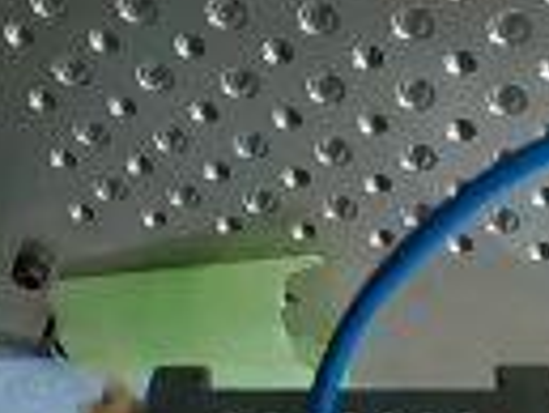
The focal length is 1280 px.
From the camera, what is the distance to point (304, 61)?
0.286m

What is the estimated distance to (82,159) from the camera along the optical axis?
327 mm

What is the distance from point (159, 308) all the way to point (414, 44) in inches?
4.79

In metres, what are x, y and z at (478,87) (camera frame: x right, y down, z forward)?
(0.045, -0.026, 0.280)

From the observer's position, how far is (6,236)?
14.14 inches

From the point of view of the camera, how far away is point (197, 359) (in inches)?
14.29

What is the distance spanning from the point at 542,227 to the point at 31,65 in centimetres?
12.8

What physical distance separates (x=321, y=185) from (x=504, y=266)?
5.2 centimetres

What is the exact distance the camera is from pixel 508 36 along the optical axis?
0.270 m

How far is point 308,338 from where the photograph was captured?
0.365 m

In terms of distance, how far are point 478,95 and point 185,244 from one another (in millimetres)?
100

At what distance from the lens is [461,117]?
0.288m

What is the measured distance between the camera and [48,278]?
14.53 inches

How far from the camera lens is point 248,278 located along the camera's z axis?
344mm

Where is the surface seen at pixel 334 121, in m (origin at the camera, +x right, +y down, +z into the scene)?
(0.014, -0.020, 0.297)

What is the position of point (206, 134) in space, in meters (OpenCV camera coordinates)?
(-0.016, -0.017, 0.310)
